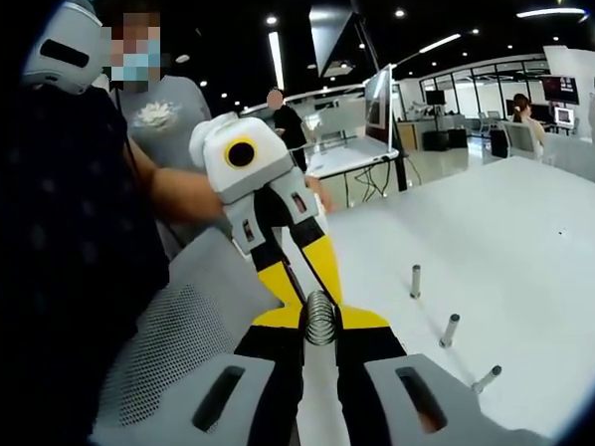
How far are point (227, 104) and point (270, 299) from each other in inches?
202.87

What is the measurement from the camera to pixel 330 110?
4025mm

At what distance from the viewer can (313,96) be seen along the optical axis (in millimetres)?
4297

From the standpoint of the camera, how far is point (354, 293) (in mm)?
322

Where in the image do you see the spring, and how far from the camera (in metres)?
(322,318), 0.107 metres

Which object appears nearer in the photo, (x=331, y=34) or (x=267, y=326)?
(x=267, y=326)

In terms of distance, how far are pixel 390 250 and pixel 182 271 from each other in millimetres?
366

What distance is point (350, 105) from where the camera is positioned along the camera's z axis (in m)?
3.886

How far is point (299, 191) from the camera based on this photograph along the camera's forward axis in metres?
0.185

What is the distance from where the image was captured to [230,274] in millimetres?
299

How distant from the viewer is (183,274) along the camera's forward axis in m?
0.230

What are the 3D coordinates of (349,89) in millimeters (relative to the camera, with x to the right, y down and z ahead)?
(1148, -3073, 4021)

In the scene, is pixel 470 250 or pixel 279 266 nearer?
pixel 279 266

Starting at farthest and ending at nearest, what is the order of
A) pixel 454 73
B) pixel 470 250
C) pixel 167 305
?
pixel 454 73
pixel 470 250
pixel 167 305

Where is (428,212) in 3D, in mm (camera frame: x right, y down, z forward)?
(335, -25, 467)

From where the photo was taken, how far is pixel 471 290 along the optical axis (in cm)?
22.4

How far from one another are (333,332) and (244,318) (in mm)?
210

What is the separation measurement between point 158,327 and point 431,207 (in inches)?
24.15
